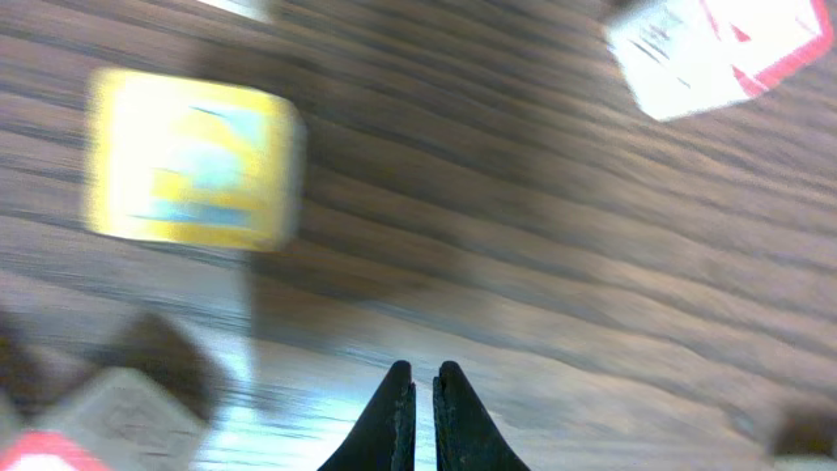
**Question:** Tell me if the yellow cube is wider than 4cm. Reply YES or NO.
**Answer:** NO

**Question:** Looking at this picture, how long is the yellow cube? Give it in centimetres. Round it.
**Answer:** 5cm

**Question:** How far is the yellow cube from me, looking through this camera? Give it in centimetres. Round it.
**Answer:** 8cm

